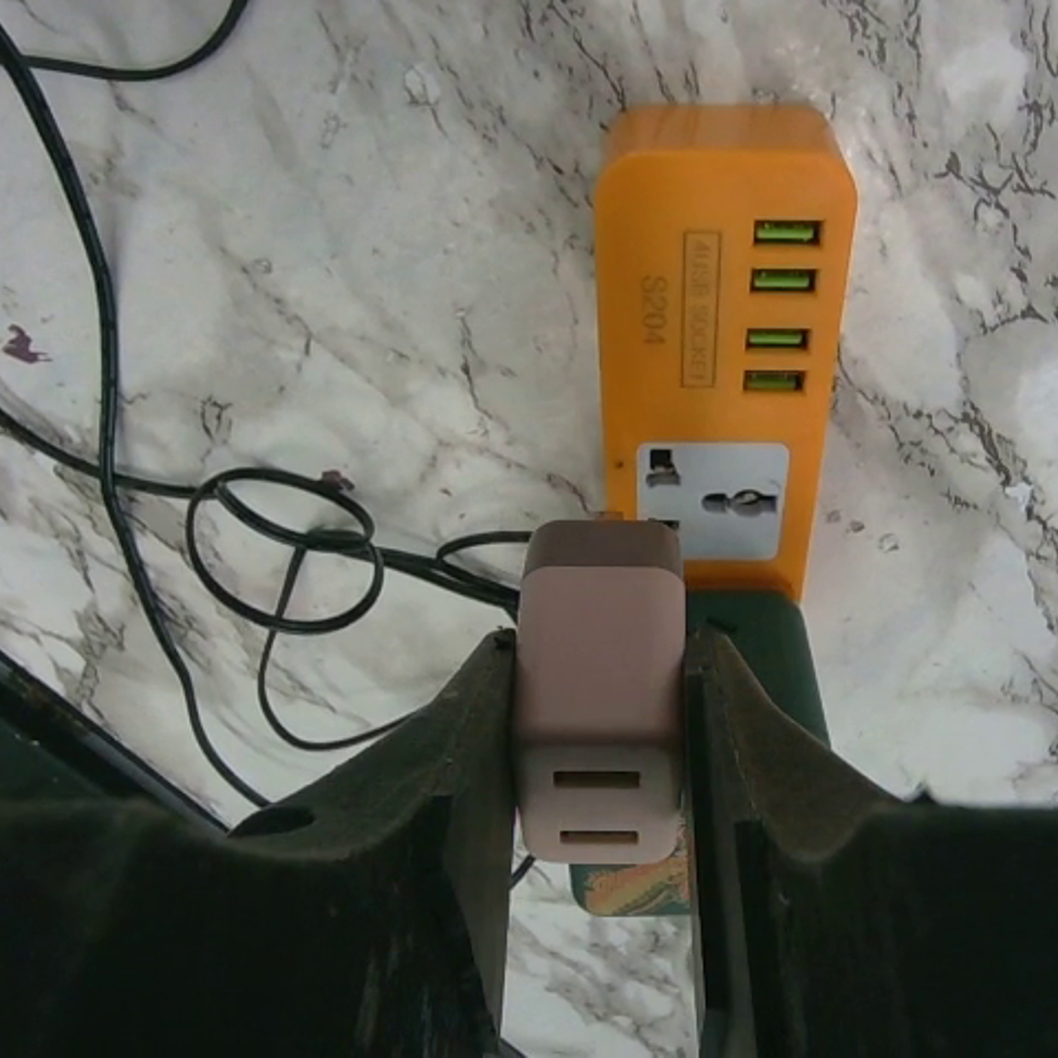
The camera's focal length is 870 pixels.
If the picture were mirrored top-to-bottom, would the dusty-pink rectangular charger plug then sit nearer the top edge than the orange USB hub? yes
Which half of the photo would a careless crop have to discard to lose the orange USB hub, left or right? right
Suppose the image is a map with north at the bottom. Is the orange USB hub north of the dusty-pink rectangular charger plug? no
